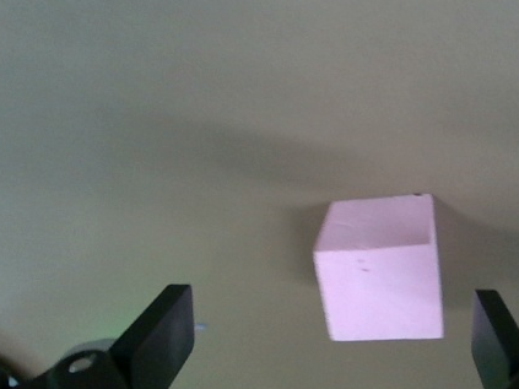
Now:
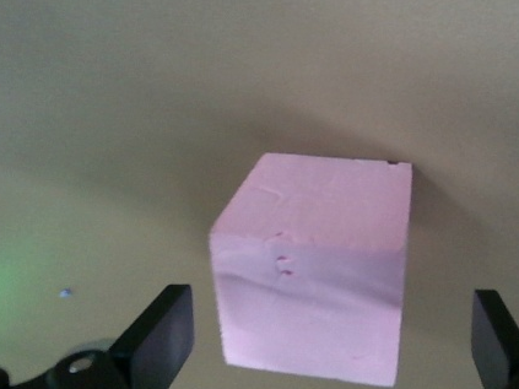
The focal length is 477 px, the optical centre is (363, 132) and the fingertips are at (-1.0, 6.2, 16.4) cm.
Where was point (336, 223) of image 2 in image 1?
[390, 237]
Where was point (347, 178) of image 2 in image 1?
[390, 209]
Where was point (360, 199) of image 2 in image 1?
[401, 220]
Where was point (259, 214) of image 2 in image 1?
[340, 237]
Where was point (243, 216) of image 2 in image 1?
[330, 240]
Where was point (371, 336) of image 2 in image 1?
[422, 305]
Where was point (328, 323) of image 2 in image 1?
[394, 300]
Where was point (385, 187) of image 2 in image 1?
[416, 210]
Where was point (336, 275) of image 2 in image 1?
[395, 268]
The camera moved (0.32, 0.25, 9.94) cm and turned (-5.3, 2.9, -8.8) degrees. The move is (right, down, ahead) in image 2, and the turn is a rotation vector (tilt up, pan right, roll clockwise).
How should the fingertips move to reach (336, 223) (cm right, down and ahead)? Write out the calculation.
Match in image 1: (390, 237)
Lens distortion: small
Without the rotation = (390, 237) rotated by (5.3, -2.9, 8.8) degrees = (353, 193)
Parallax in y = 193 − 223 = -30 px
Pixels from centre = 193 − 132 = 61 px
Depth = (focal length × move down − pixels from centre × move ahead) ÷ parallax = (477 × 0.25 − 61 × 9.94) ÷ (-30) = (119.25 − 606.34) ÷ (-30) = -487.09 ÷ (-30) = 16.2 cm
Right of the camera = (x − centre x) × depth ÷ focal length = (336 − 363) × 16.2 ÷ 477 = -0.9 cm
Down from the camera = (y − centre y) × depth ÷ focal length = (223 − 132) × 16.2 ÷ 477 = 3.1 cm
Offset = (right, down, depth) − fingertips = (-0.9, 3.1, 16.2) − (-1.0, 6.2, 16.4) = (0.1, -3.1, -0.2) cm
Would closing now pinch that exact spot? no
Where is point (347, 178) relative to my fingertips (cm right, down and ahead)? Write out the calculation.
Match in image 1: (390, 209)
Lens distortion: small
Without the rotation = (390, 209) rotated by (5.3, -2.9, 8.8) degrees = (357, 166)
Parallax in y = 166 − 178 = -12 px
Pixels from centre = 166 − 132 = 34 px
Depth = (focal length × move down − pixels from centre × move ahead) ÷ parallax = (477 × 0.25 − 34 × 9.94) ÷ (-12) = (119.25 − 337.96) ÷ (-12) = -218.71 ÷ (-12) = 18.2 cm
Right of the camera = (x − centre x) × depth ÷ focal length = (347 − 363) × 18.2 ÷ 477 = -0.6 cm
Down from the camera = (y − centre y) × depth ÷ focal length = (178 − 132) × 18.2 ÷ 477 = 1.8 cm
Offset = (right, down, depth) − fingertips = (-0.6, 1.8, 18.2) − (-1.0, 6.2, 16.4) = (0.4, -4.4, 1.8) cm
Would closing now pinch that exact spot? no
